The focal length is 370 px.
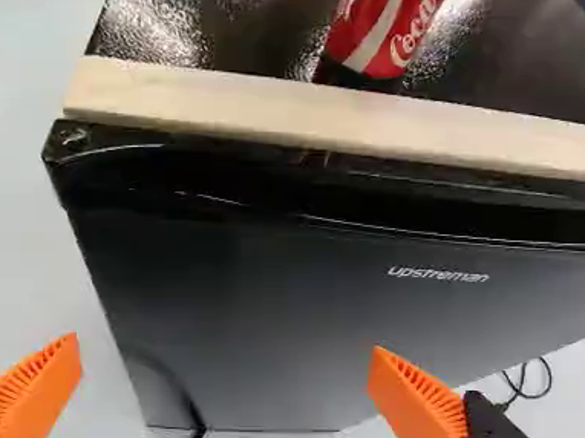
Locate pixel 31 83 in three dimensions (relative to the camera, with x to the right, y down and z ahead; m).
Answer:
(-0.970, -0.509, 1.291)

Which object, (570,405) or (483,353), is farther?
(570,405)

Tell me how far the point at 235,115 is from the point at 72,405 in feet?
2.576

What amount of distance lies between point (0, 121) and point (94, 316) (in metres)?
0.815

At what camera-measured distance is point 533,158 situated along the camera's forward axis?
259 mm

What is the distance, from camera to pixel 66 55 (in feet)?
4.738

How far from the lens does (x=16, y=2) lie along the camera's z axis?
5.253ft

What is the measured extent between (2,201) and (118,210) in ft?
3.472

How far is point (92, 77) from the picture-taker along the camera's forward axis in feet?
0.703

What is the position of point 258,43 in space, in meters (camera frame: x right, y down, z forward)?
(-0.027, -0.124, 0.280)

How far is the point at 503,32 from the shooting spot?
387 mm

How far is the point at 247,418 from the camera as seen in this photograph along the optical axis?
0.670m

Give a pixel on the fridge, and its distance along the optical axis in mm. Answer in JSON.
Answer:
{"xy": [247, 284], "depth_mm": 260}

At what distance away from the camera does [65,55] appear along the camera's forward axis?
1441 millimetres

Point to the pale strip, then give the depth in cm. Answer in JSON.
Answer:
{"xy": [337, 118], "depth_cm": 23.8}

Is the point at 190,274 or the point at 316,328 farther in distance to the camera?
the point at 316,328

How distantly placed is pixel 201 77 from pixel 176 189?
83 millimetres

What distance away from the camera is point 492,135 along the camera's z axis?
265mm

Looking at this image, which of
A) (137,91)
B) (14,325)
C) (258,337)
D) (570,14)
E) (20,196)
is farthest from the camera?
(20,196)
